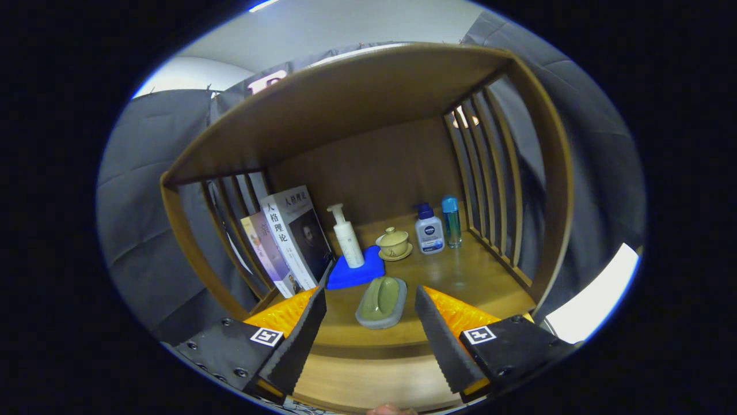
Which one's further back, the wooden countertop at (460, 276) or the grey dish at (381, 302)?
the wooden countertop

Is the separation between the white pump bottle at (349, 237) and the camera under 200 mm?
no

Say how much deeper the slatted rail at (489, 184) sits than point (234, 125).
roughly 145 mm

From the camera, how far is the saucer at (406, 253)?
roughly 435 mm

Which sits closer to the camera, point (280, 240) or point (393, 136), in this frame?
point (280, 240)

